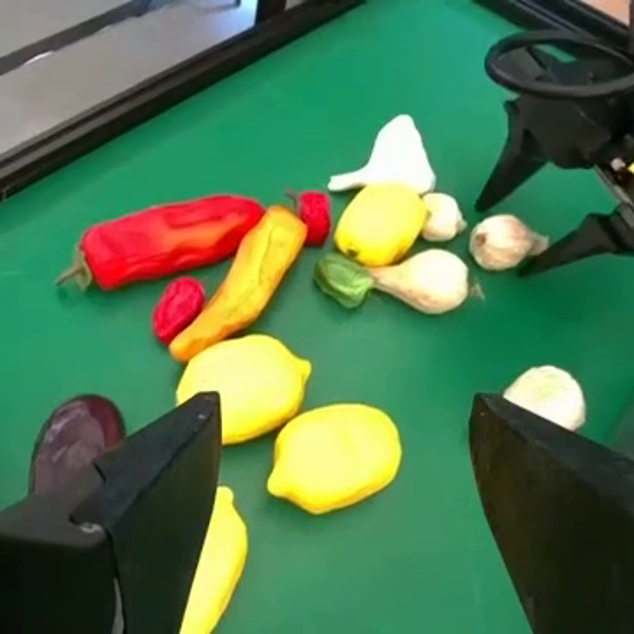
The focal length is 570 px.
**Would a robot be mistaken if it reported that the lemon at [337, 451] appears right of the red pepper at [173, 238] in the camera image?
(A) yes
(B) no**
B

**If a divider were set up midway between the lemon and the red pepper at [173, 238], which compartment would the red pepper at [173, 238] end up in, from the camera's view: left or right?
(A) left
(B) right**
A

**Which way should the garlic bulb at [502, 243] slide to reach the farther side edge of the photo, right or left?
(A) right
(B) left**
B

